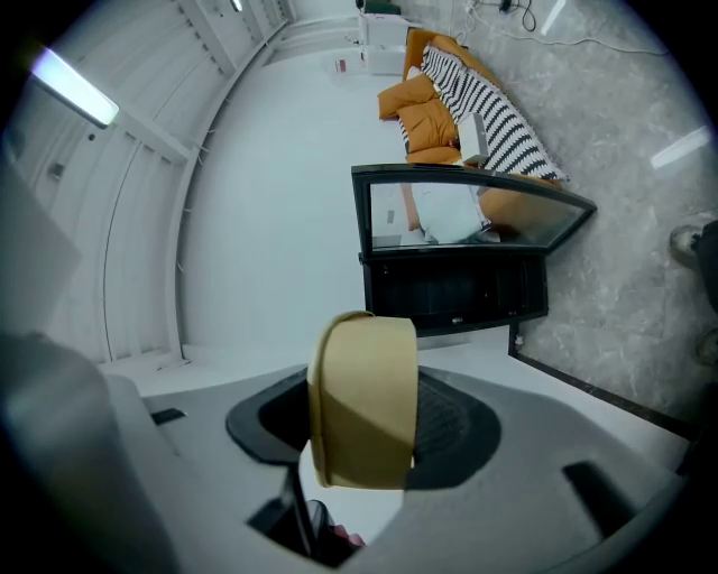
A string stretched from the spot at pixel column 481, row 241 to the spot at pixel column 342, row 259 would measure 81 centimeters.
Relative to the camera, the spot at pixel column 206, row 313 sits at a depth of 115 centimeters.
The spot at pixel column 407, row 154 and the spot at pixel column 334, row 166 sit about 55 centimeters from each other.
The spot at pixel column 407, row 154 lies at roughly 102 centimeters from the camera.
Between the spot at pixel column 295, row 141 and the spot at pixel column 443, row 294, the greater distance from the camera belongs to the spot at pixel column 295, row 141.
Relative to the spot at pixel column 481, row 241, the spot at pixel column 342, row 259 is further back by 43 centimeters.
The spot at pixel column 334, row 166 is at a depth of 114 centimeters.
